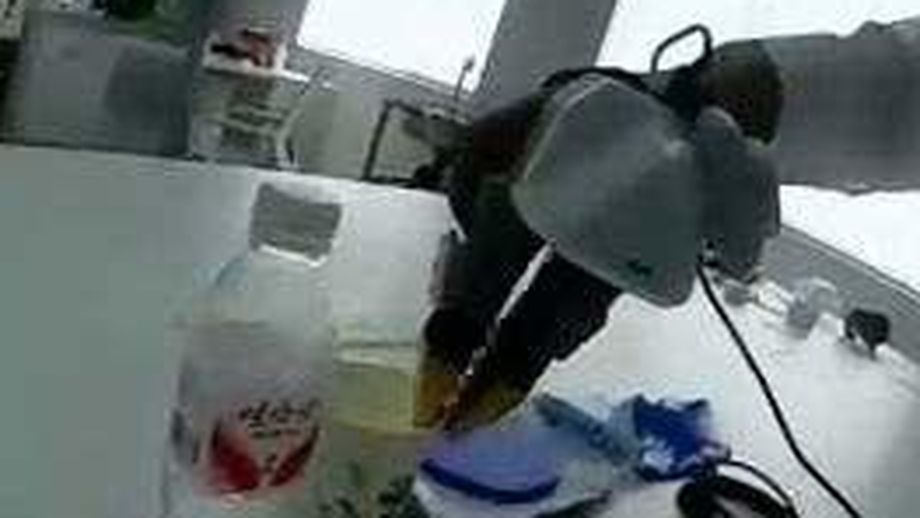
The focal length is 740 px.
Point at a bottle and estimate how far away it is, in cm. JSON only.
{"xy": [257, 337], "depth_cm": 25.8}
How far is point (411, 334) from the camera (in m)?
0.68
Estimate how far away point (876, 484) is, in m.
0.71
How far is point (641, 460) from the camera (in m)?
0.56
